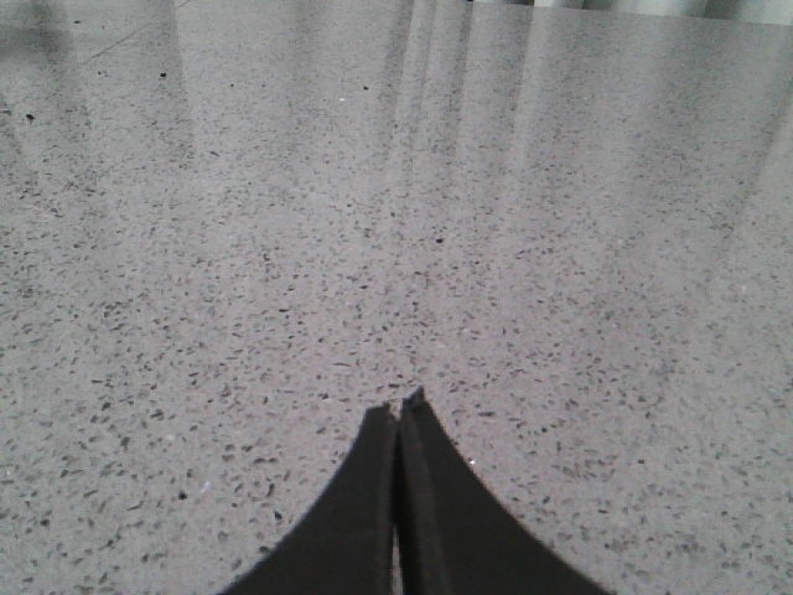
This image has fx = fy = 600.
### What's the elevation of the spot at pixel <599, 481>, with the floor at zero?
0.000 metres

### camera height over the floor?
0.135 metres

